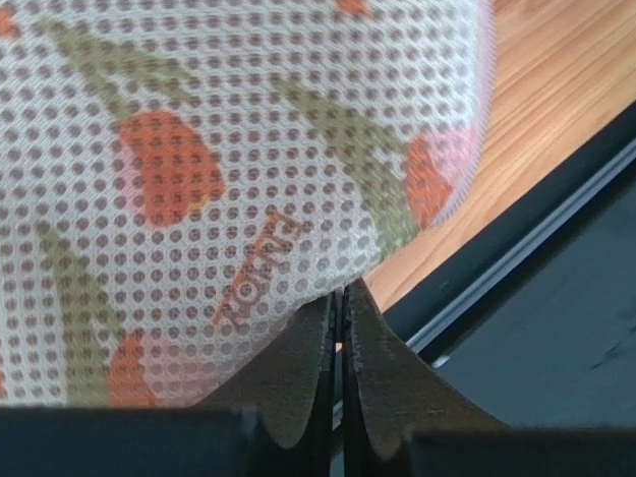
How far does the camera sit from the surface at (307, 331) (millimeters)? around 111 mm
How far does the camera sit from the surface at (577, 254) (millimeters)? around 239 mm
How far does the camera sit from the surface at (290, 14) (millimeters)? around 115 mm
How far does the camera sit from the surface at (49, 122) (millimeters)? around 115 mm
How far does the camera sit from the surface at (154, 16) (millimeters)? around 114 mm
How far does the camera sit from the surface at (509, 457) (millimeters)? around 33 mm
